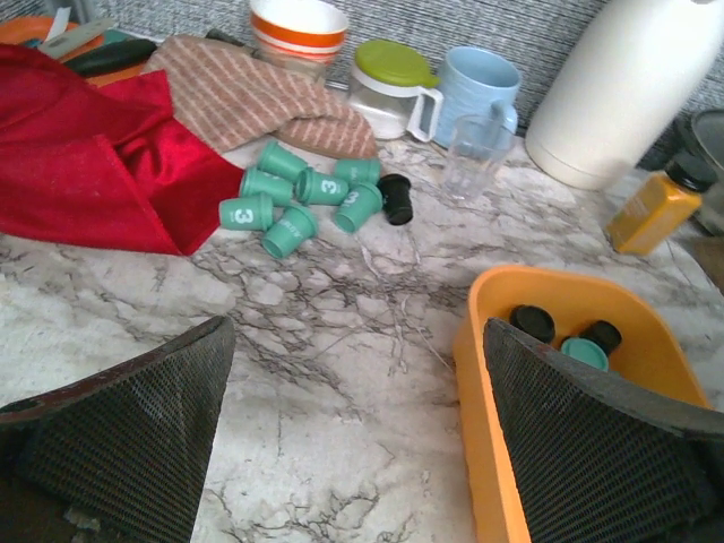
1. A vertical line starts at the photo's centre and slides sideways. To reach a side edge without ever crossing the brown cloth @ (234, 98), which way should it slide, left or right?
right
2. Would you be wrong to say the brown cloth @ (234, 98) is in neither the centre nor the left of the picture?
yes
3. With pixel x increasing to the right, is the image centre's x minus the red cloth @ (102, 170)'s x-coordinate negative or positive?
positive
